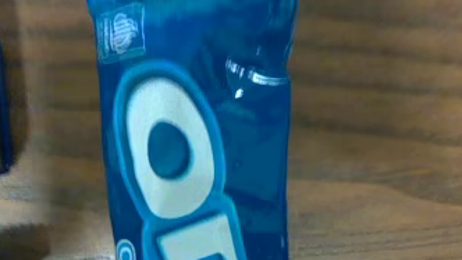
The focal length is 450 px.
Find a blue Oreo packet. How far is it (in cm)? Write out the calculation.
Pixel: (194, 11)
Opposite edges: (107, 183), (285, 183)
Size in pixels = 285 - 107 = 178 px
Actual size ~ 3.9 cm
Distance from the camera = focal length * actual size / size in pixels = 450 * 3.9 / 178 = 9.9 cm
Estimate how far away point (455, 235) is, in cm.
14.5
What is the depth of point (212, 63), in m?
0.09
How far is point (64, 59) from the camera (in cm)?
12.6
